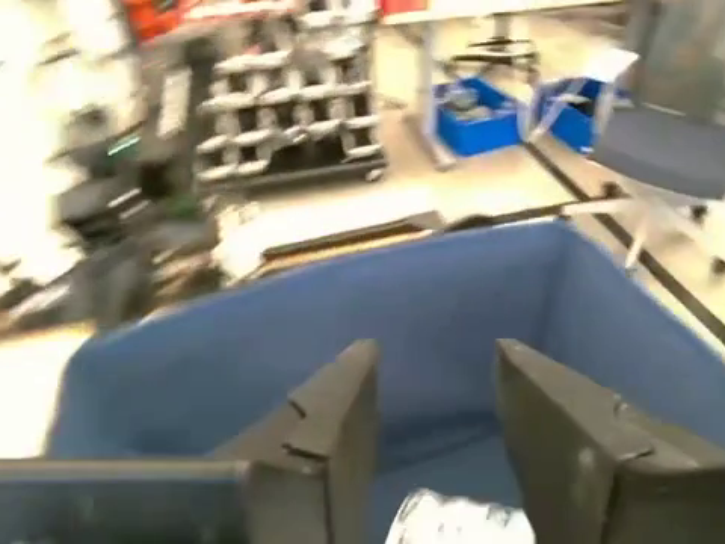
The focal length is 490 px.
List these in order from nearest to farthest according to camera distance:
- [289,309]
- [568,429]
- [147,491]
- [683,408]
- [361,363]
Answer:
[147,491], [568,429], [361,363], [683,408], [289,309]

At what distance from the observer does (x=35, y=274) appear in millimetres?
750

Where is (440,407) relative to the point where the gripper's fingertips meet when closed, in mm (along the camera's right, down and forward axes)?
(58, 108, 352)

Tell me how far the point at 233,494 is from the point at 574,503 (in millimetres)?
54

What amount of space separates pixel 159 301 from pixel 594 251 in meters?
0.368

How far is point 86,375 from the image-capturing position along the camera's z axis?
0.325 metres

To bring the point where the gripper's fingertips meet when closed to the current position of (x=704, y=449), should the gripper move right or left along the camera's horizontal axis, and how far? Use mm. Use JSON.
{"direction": "right", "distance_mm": 26}

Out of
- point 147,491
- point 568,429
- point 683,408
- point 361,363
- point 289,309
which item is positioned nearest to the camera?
point 147,491

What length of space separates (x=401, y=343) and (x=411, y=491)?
0.169 metres

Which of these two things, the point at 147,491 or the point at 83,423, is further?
the point at 83,423

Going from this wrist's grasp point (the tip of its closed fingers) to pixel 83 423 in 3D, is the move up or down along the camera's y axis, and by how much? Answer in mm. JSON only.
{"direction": "down", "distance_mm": 74}

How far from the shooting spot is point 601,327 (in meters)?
0.364

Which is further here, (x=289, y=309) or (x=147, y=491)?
(x=289, y=309)

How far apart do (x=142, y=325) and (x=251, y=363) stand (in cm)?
8.2

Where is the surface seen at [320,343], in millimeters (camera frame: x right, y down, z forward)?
(-32, 56, 389)

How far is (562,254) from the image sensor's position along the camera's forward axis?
0.396 m

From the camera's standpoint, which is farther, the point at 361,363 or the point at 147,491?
the point at 361,363

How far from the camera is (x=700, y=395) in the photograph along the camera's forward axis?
28.6 centimetres

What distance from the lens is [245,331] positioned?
36.6 cm

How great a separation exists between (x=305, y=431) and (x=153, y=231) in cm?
42.7

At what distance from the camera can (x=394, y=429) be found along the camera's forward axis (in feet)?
1.523

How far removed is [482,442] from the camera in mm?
505

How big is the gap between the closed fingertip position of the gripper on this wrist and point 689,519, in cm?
6.4

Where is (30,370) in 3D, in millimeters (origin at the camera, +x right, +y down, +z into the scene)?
(-422, 126, 647)

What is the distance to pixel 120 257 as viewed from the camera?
0.425 meters

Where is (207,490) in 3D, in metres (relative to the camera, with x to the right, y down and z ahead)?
(-0.011, 0.016, 0.037)

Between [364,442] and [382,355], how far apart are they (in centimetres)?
32.6
